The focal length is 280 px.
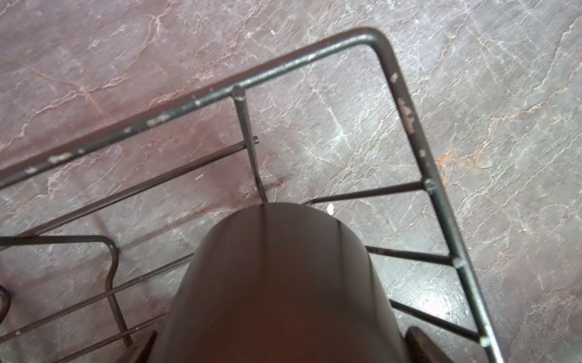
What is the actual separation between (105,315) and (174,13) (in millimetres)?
205

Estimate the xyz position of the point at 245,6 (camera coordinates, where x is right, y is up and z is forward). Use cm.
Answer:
(-3.4, 12.0, 20.6)

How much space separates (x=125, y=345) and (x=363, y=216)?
18.9cm

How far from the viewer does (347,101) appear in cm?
21.4

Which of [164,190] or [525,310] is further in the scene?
[525,310]

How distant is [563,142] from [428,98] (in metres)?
0.116

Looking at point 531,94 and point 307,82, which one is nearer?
point 307,82

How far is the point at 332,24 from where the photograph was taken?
214 mm

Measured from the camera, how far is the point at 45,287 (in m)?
0.185

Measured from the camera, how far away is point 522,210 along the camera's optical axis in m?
0.228

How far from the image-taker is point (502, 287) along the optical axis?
0.225 meters

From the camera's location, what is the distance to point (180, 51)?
0.200 m

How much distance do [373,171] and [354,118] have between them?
0.131 feet

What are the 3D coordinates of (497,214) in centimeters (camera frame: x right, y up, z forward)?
(16.0, -2.4, 22.6)

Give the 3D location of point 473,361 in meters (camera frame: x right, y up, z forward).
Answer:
(0.139, -0.129, 0.221)

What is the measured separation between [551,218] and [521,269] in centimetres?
4.5

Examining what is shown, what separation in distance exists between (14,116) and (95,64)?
0.064 metres

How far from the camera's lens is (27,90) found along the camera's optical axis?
0.187 m

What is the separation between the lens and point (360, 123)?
0.704ft

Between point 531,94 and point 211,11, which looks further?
point 531,94

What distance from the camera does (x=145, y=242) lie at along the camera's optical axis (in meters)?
0.194
